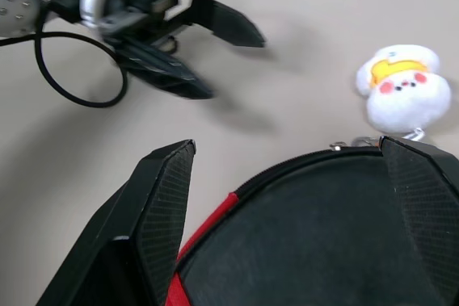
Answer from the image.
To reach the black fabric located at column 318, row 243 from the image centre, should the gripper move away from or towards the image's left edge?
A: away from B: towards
A
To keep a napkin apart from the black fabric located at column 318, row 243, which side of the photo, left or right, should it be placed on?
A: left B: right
A
